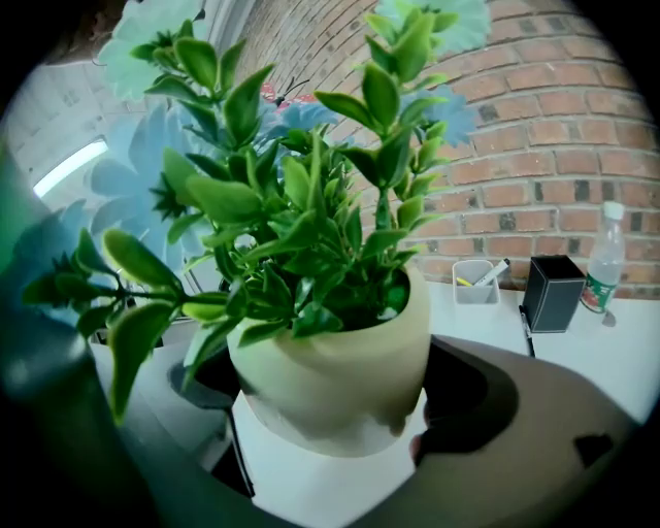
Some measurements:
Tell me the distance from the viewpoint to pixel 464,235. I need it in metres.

About 0.31 metres.

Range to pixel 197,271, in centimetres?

About 47 centimetres.

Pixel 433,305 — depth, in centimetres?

About 34 centimetres.

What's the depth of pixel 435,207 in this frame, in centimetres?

About 34 centimetres.

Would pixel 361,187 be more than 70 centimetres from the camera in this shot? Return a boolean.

False

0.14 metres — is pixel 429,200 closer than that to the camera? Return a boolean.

False

